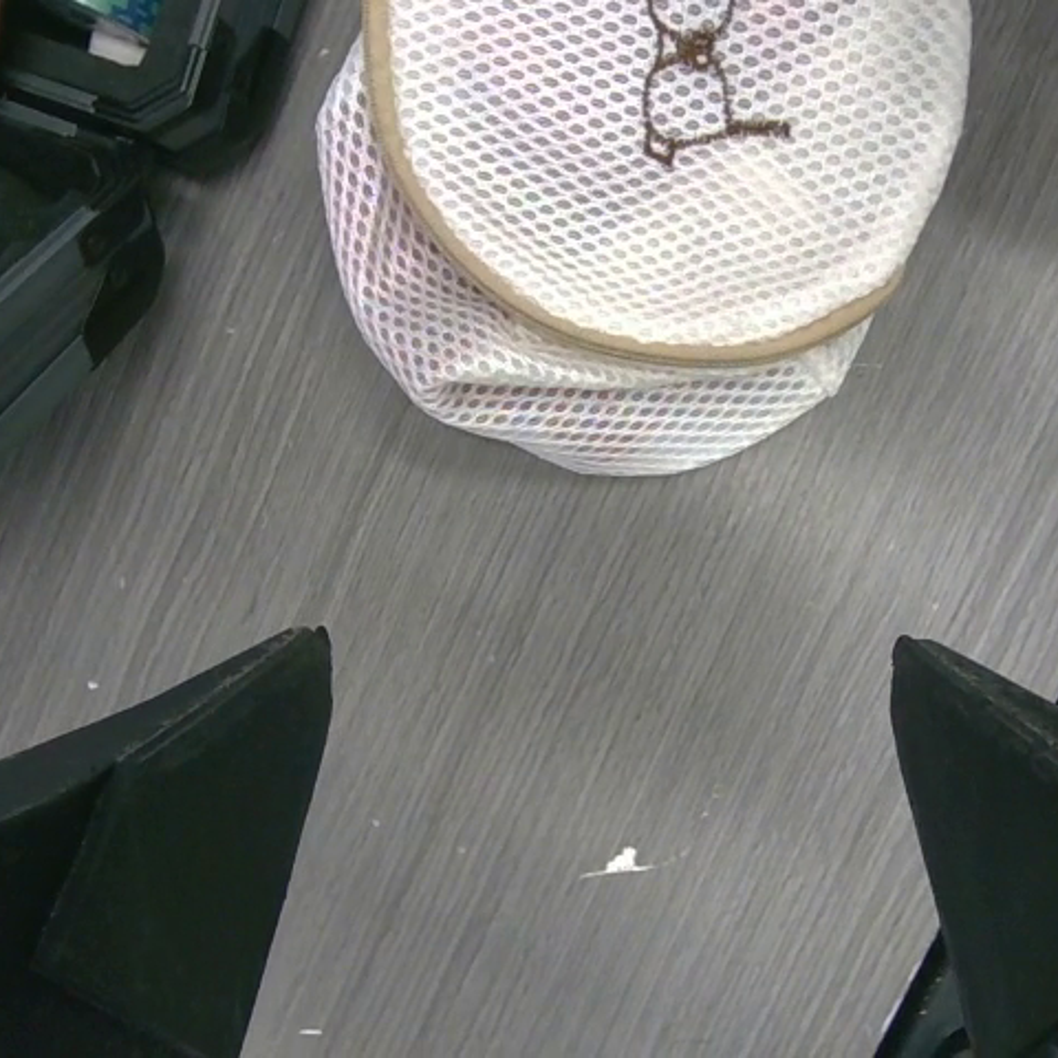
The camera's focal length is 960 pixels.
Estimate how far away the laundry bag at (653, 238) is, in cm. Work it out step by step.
Real span: about 15.4 cm
Endpoints: (333, 238), (915, 238)
Span in pixels = 915 - 333 = 582 px
Distance = focal length * real span / span in pixels = 960 * 15.4 / 582 = 25.4 cm
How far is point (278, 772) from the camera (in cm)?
12.6
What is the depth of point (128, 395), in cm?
31.8
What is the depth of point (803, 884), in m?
0.306
